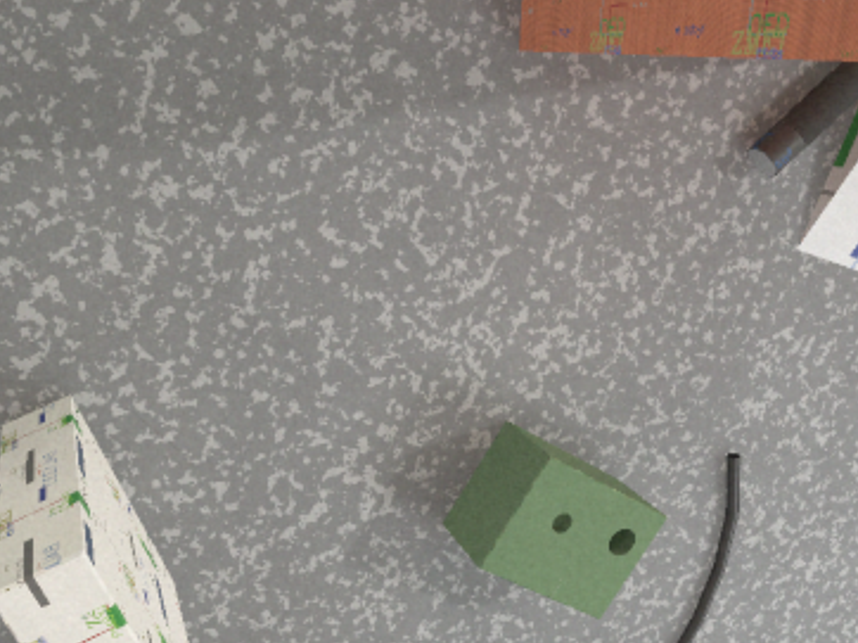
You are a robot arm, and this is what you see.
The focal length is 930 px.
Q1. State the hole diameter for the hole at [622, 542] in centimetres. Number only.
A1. 1

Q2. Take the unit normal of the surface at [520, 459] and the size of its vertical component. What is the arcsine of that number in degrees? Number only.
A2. 0

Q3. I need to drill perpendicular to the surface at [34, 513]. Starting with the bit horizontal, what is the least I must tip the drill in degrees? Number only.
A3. 0

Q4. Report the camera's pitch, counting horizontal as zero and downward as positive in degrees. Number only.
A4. 63

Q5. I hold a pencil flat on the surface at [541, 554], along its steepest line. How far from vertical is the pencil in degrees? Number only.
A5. 90

